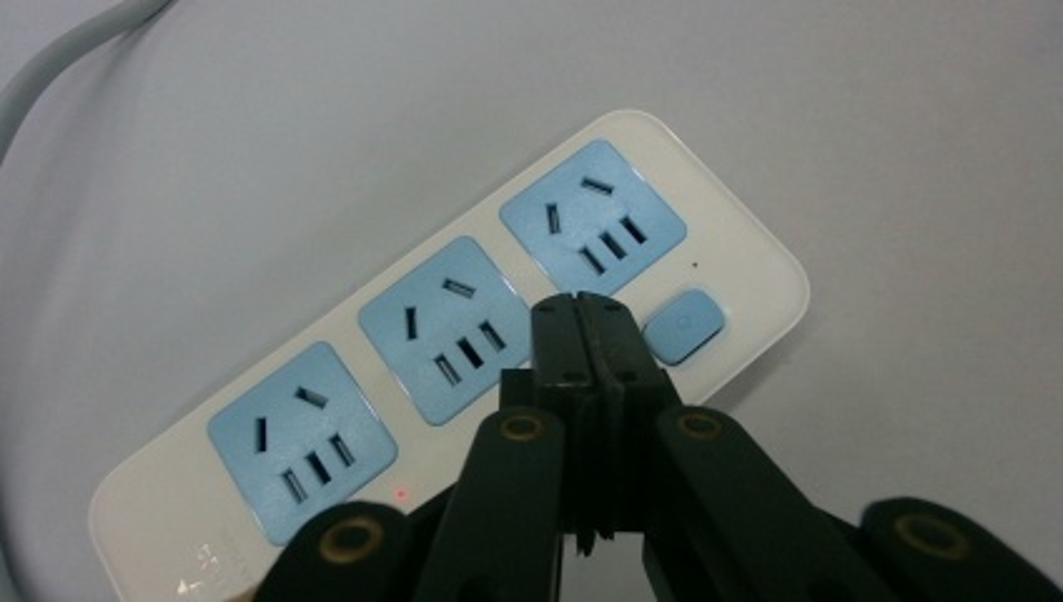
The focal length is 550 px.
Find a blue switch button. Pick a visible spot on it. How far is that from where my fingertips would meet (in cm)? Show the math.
Where the fingertips would meet: pixel (578, 337), depth: about 11.4 cm
Blue switch button: pixel (683, 327), depth: about 12.5 cm
Forward = object depth - fingertip depth = 12.5 - 11.4 = 1.1 cm
Right of the fingertips: about 2.5 cm
Down from the fingertips: about -0.1 cm
Distance = sqrt(forward^2 + right^2 + down^2) = sqrt(1.1^2 + 2.5^2 + (-0.1)^2) = 2.7 cm
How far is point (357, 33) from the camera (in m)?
0.191
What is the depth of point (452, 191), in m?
0.173
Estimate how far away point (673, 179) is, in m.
0.137
